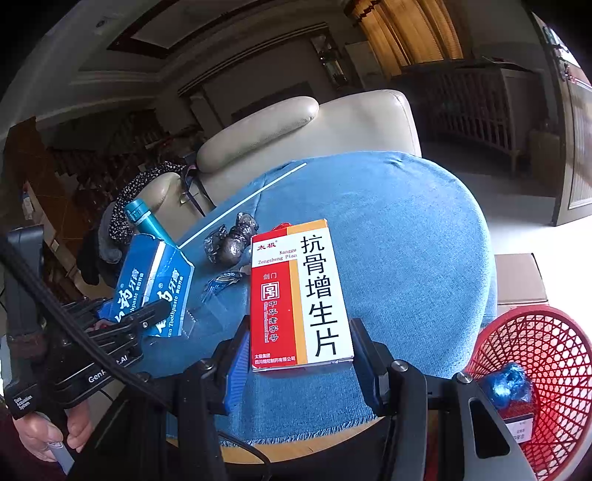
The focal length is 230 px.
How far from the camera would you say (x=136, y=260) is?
0.155 m

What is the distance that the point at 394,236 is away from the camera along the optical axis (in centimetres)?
29.7

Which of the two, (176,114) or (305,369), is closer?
(305,369)

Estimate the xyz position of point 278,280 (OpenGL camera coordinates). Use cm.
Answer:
(-1.1, -1.0, -11.5)

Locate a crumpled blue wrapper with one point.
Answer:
[509,383]

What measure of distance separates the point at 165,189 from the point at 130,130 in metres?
3.264

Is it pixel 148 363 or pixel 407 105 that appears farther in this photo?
pixel 407 105

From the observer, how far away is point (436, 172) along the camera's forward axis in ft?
1.236

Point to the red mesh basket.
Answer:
[537, 385]

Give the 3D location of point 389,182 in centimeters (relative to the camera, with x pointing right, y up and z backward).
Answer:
(18.2, 15.6, -41.7)

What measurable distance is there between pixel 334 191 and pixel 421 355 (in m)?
0.391

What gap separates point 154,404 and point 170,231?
1081mm

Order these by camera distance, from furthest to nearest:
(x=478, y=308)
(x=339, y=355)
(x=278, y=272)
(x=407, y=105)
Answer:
(x=407, y=105)
(x=478, y=308)
(x=278, y=272)
(x=339, y=355)

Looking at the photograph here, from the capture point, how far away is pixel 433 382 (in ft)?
0.215

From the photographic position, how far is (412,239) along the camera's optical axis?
277 millimetres

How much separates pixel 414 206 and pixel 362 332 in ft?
1.002

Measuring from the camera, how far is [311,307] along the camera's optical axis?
10.3 centimetres

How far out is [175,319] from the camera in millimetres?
165

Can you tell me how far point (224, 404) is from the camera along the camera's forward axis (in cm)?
6.1
